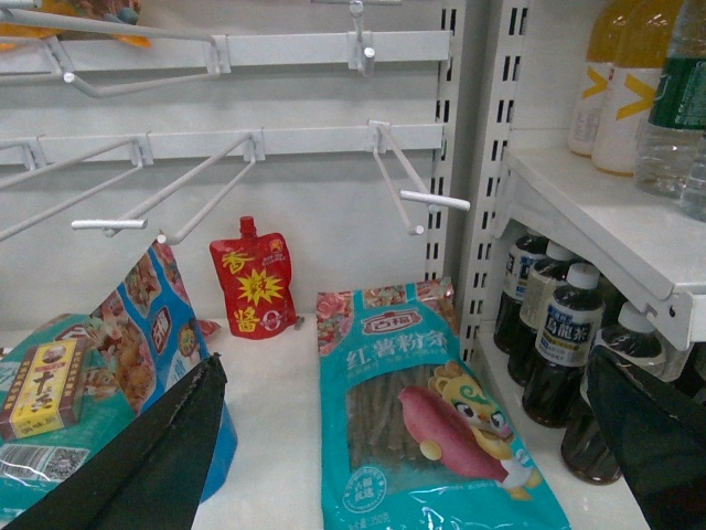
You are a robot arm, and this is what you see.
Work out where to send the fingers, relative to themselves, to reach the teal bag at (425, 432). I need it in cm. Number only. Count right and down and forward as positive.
(+5.2, +26.7, +20.7)
